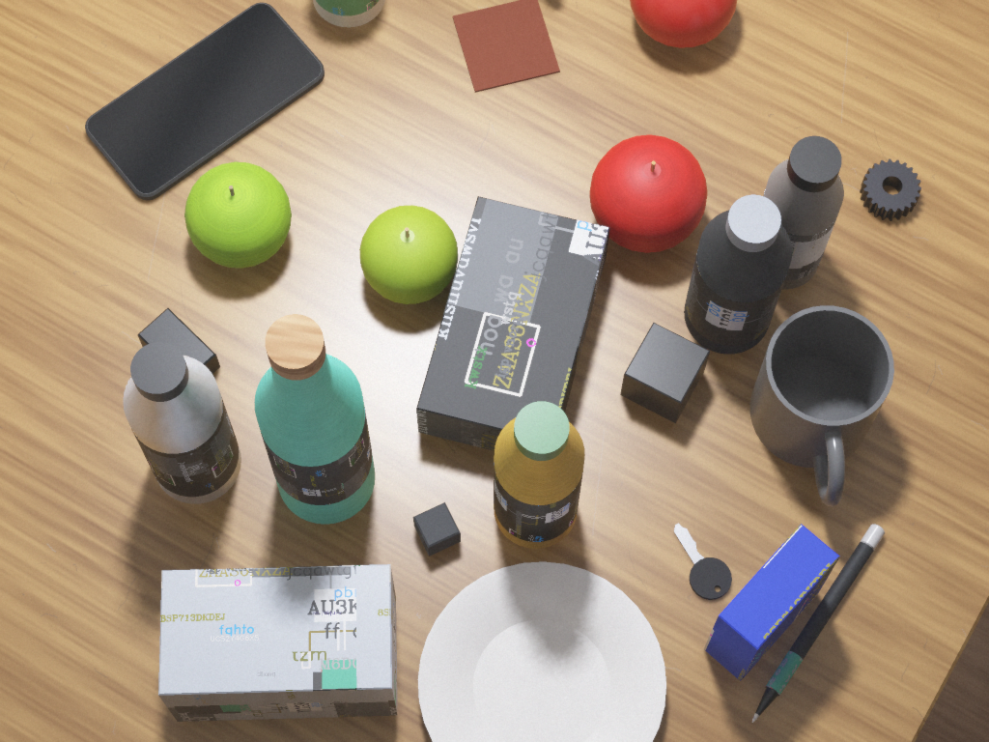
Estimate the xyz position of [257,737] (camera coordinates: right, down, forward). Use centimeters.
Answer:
(-13.9, 21.5, 123.6)

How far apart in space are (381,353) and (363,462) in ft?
0.388

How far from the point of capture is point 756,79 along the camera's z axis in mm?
1388

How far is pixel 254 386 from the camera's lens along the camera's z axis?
131.2 centimetres

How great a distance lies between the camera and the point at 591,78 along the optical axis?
1388 millimetres

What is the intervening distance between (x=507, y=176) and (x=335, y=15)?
15.8 cm

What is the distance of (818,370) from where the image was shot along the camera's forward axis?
1313 millimetres

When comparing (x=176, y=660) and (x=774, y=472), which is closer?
(x=176, y=660)

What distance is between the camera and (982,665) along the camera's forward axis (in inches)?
83.05

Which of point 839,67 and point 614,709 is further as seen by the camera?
point 839,67

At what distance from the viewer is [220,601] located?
118.5 centimetres

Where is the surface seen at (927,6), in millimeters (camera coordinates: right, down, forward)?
(289, -244, 1407)

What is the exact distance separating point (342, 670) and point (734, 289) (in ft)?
1.033

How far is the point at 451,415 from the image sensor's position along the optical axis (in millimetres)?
1258

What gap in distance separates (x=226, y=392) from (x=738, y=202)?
34.3 centimetres

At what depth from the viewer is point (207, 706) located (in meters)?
1.200
